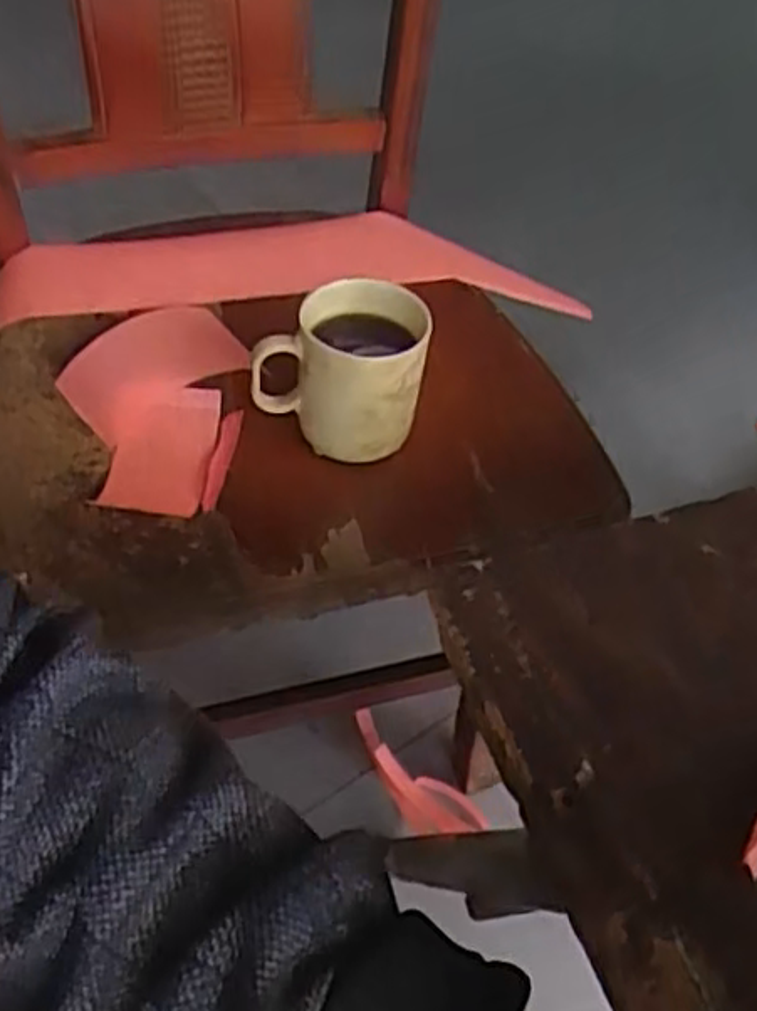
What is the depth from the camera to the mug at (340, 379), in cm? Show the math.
Edges: (343, 279), (343, 463)
Physical span across the line of sight ~ 12.4 cm
Span in the image = 463 - 279 = 184 px
Focal length ~ 1000 px
Distance = focal length * physical span / span in the image = 1000 * 12.4 / 184 = 67.4 cm
